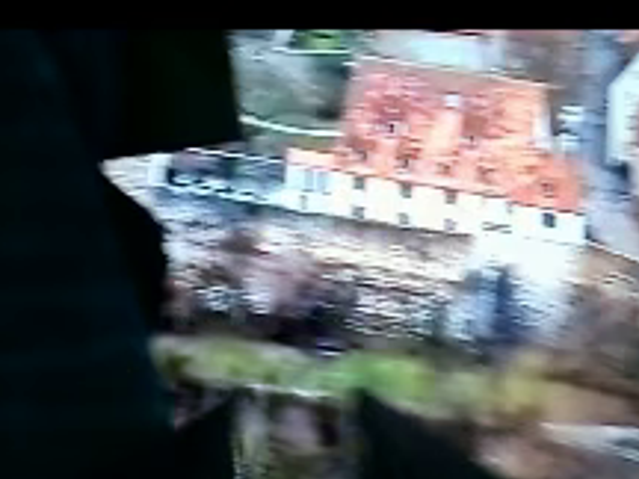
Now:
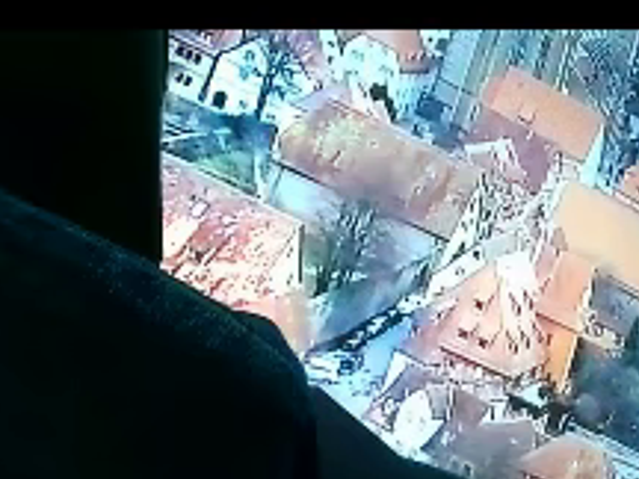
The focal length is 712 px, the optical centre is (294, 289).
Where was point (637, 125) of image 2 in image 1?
out of view
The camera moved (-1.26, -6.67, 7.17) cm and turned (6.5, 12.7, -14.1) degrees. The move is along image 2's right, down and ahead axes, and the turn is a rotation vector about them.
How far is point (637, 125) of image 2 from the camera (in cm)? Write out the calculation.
Match in image 1: out of view, so can't triangulate
Depth ~ 38.2 cm
